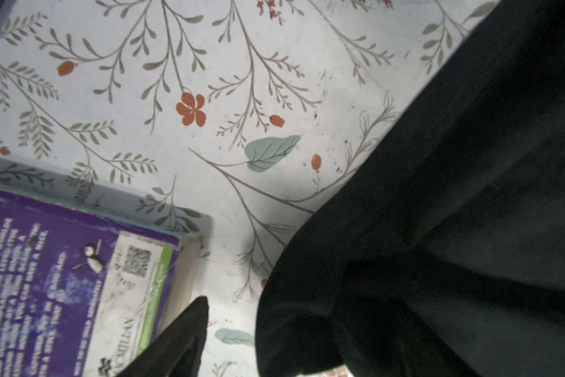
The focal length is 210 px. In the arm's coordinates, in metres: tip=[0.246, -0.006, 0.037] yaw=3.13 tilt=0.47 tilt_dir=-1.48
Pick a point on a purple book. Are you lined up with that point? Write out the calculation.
Purple book: pixel (56, 276)
Spot straight below the gripper: (295, 282)
Gap right in the picture ≈ -0.116 m
Gap up in the picture ≈ 0.011 m
Picture right, in the arm's axes = (cos(yaw), sin(yaw)) = (cos(3.13), sin(3.13)) = (-1.000, 0.012)
Picture up, in the arm's axes = (-sin(yaw), cos(yaw)) = (-0.012, -1.000)
Move = gap right × picture right + gap up × picture up = -0.116 × (-1.000, 0.012) + 0.011 × (-0.012, -1.000) = (0.116, -0.012) m
Target = tip + move = (0.246, -0.006) + (0.116, -0.012) = (0.362, -0.018) m
Distance to move = √(0.116² + (-0.012)²) = 0.117 m
Lined up (within 0.02 m)? 0.117 ≥ 0.02, so no
